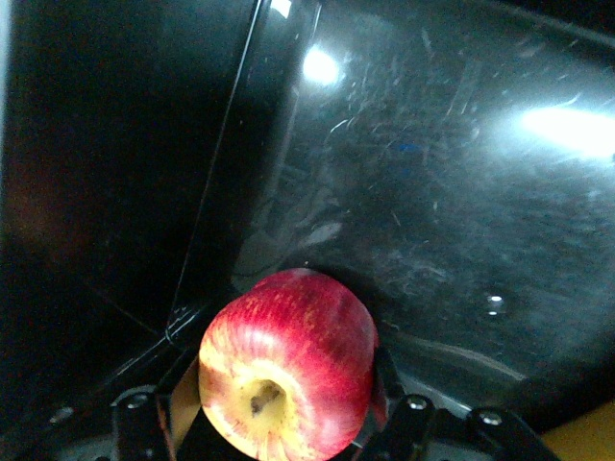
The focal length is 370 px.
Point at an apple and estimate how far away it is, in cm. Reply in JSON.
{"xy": [285, 375], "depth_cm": 12.3}
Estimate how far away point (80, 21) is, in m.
0.098
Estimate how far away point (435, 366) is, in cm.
18.1
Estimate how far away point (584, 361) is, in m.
0.161
